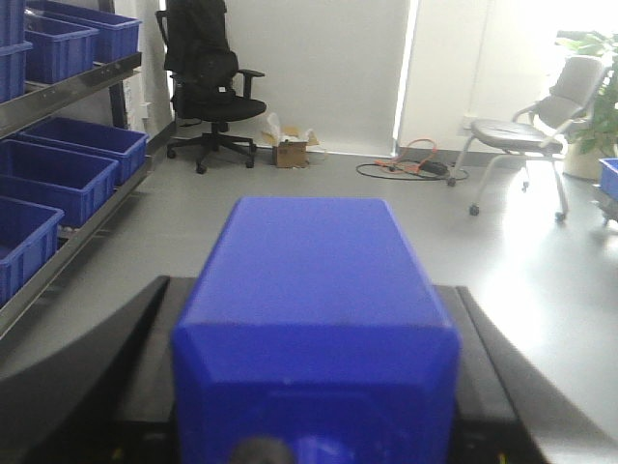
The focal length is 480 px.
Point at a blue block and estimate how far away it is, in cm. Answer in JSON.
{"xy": [314, 280], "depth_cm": 8.4}
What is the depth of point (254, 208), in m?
0.11
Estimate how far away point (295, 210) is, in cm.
11.5
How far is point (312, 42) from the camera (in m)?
3.17
